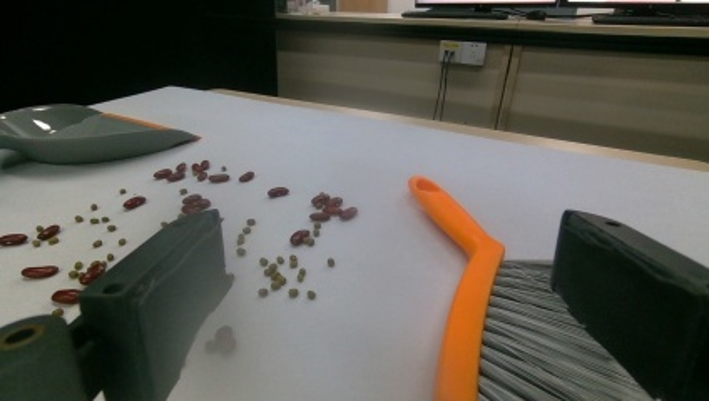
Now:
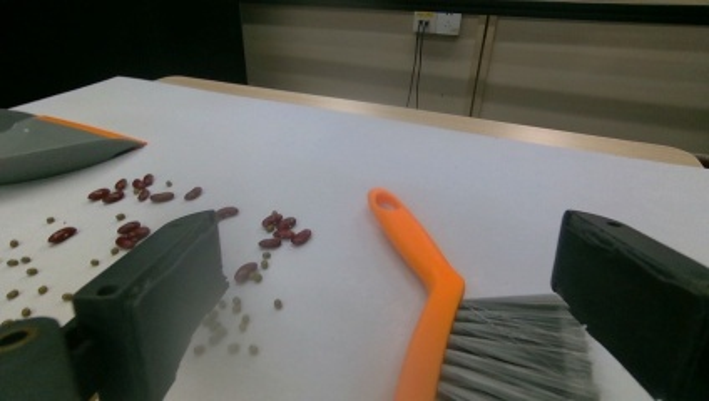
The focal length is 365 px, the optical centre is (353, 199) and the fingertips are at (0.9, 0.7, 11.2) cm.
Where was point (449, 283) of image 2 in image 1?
[489, 249]
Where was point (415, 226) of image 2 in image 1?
[455, 203]
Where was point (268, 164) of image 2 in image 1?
[313, 157]
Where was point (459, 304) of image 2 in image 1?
[499, 265]
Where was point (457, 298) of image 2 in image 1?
[497, 260]
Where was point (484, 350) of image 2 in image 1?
[527, 298]
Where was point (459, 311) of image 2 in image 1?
[500, 269]
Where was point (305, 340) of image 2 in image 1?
[357, 290]
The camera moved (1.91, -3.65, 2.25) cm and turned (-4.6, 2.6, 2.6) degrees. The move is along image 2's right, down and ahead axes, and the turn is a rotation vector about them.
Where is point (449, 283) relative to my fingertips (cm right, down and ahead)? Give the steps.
In image 1: (489, 249)
Lens distortion: small
With the camera's turn undone = (489, 249) rotated by (4.6, -2.6, -2.6) degrees = (471, 213)
Parallax in y = 213 − 283 = -70 px
Pixels from centre = 213 − 199 = 14 px
Depth = (focal length × move down − pixels from centre × move ahead) / parallax = (365 × (-3.65) − 14 × 2.25) / (-70) = (-1332.25 − 31.5) / (-70) = -1363.75 / (-70) = 19.5 cm
Right of the camera = (x − centre x) × depth / focal length = (449 − 353) × 19.5 / 365 = 5.1 cm
Down from the camera = (y − centre y) × depth / focal length = (283 − 199) × 19.5 / 365 = 4.5 cm
Offset = (right, down, depth) − fingertips = (5.1, 4.5, 19.5) − (0.9, 0.7, 11.2) = (4.2, 3.8, 8.3) cm
Is that point where the fingertips would close? no
